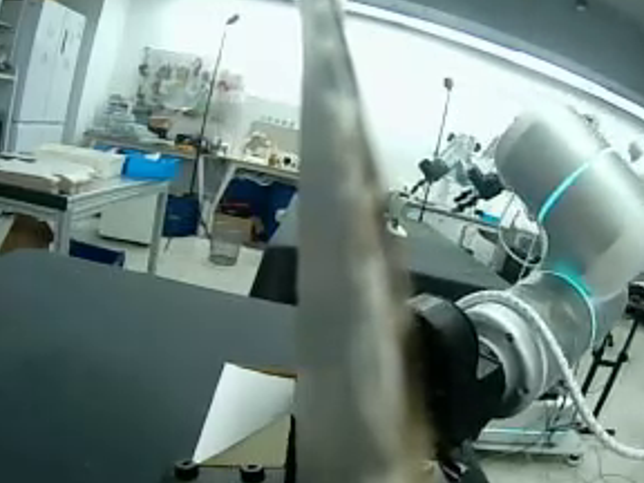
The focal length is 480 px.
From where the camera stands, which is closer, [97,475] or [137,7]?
[97,475]

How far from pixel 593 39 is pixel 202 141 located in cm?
417.2

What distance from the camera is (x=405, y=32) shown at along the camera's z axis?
14.487 ft

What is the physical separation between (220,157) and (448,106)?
231.9cm

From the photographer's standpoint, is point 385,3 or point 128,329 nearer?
point 128,329

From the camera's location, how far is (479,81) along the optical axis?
14.783 ft

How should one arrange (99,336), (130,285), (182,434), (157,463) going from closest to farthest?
(157,463)
(182,434)
(99,336)
(130,285)

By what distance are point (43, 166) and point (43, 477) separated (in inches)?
54.54

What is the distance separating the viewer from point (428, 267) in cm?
132.1

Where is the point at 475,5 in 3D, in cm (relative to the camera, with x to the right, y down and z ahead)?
(150.3, -229.8, 400.4)

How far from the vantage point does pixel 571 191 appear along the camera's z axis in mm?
355

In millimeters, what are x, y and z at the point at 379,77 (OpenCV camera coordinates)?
(575, -1638, 4474)

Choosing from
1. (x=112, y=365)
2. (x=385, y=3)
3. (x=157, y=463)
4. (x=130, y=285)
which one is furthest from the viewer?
(x=385, y=3)

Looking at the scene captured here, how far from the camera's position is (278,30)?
4.413 m

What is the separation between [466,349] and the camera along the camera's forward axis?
28.3 centimetres

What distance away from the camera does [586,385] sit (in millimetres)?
1839

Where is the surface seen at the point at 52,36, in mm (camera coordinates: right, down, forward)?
(-2207, -1722, 3169)

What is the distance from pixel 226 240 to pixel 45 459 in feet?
11.688

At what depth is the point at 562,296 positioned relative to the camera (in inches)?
14.73

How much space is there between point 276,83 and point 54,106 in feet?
7.053

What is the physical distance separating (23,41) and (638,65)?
5.925 m

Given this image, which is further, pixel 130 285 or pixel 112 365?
pixel 130 285

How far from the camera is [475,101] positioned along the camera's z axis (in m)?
4.536
